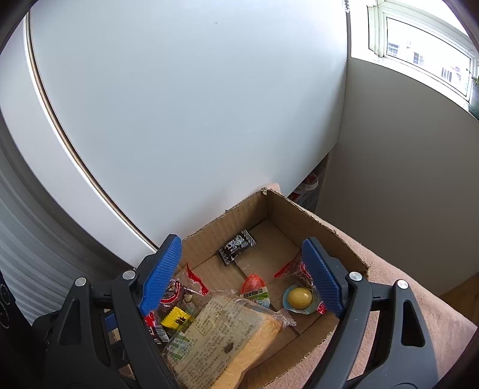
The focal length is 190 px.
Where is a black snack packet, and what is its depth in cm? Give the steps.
Location: (236, 246)
Opposite edges: (222, 258), (251, 235)
Apparent span = √((251 − 222)² + (258 − 235)²) = 37 px
Real span ≈ 4.8 cm
Distance = focal length × real span ÷ apparent span = 190 × 4.8 ÷ 37 = 24.6 cm
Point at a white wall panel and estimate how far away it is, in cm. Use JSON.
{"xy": [180, 120], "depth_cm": 16.4}
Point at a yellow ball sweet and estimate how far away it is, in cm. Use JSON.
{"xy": [299, 298], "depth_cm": 16.1}
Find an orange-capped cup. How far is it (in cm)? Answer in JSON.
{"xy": [254, 287], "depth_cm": 18.1}
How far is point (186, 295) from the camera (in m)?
0.174
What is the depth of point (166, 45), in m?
0.112
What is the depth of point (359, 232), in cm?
69.6
